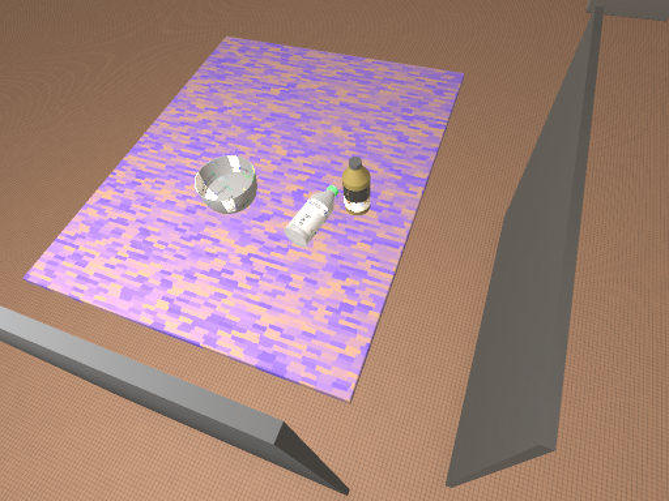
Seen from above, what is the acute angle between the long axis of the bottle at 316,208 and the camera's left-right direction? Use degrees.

57

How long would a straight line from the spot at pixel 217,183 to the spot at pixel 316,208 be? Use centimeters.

32

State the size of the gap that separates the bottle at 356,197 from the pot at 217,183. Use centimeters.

23

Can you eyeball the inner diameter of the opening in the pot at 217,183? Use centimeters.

15

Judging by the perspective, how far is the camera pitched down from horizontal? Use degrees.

58

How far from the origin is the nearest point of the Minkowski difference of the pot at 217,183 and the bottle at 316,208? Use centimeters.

14

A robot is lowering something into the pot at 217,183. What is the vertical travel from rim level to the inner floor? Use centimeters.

6

